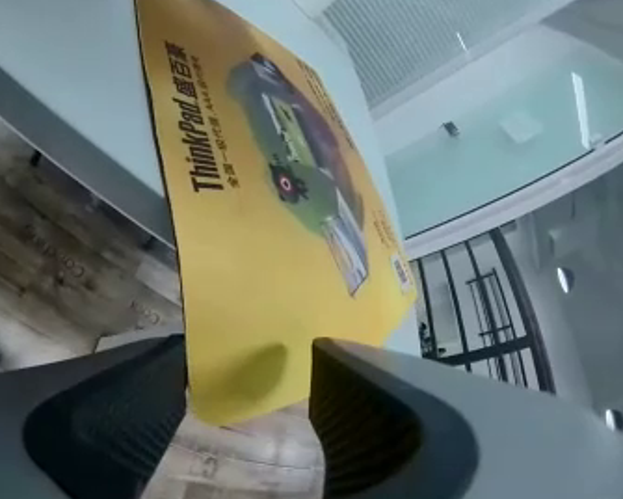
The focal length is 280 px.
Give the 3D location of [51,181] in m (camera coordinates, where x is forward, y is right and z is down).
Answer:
(0.568, -0.734, -0.171)

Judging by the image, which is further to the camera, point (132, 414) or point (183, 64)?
point (183, 64)

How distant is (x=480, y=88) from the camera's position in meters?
1.939

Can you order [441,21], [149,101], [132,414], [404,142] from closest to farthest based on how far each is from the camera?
[132,414], [149,101], [441,21], [404,142]

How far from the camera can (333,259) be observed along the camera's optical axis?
0.164 metres

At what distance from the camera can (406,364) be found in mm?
78

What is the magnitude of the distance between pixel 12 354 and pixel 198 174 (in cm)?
76.8

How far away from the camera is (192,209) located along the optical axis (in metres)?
0.092

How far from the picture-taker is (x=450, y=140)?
77.66 inches

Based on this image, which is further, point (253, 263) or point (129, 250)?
point (129, 250)

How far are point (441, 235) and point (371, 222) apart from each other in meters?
1.686

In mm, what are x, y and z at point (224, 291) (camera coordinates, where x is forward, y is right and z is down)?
(95, -30, 15)

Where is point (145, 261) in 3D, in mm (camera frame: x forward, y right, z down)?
(783, -512, 52)

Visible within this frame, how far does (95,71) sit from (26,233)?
77.1 cm

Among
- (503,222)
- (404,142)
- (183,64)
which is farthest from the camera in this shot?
(404,142)

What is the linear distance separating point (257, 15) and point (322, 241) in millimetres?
255

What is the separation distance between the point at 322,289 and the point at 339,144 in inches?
6.37

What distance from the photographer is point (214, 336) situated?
0.090m

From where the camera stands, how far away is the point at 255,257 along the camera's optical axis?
4.39 inches

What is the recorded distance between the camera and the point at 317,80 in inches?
11.41

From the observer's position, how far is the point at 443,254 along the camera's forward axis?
1936 mm

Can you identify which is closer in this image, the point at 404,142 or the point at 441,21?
the point at 441,21

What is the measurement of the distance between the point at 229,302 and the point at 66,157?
77 mm
